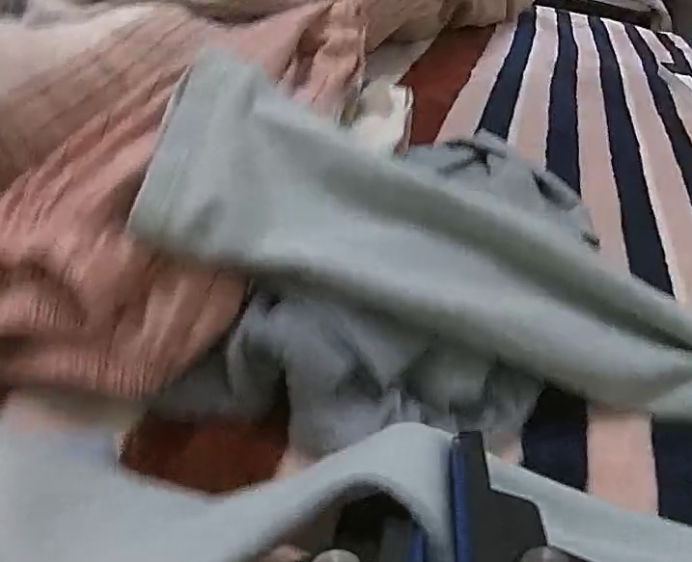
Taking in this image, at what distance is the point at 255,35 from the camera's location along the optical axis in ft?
1.004

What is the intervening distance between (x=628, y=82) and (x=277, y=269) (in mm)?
703

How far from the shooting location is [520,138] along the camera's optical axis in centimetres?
55.1

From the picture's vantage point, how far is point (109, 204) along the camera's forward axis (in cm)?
24.7

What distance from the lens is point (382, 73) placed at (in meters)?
0.671

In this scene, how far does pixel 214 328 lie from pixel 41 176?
0.421ft

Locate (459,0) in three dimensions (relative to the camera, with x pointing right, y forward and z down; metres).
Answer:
(0.145, 0.737, -0.387)

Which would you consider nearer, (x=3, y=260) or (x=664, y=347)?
(x=3, y=260)

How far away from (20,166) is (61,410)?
18.6cm

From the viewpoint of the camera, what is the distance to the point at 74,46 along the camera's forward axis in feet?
1.276

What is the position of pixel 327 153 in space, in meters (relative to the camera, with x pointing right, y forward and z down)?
(-0.009, 0.271, -0.059)

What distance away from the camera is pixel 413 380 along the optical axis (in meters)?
0.259

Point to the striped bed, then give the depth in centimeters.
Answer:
(644, 147), 55.7 centimeters

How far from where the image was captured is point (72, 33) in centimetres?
39.7

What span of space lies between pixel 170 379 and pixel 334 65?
20.5cm

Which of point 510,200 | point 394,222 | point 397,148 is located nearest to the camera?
point 394,222

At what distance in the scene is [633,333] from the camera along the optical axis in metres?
0.279

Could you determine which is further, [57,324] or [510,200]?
[510,200]
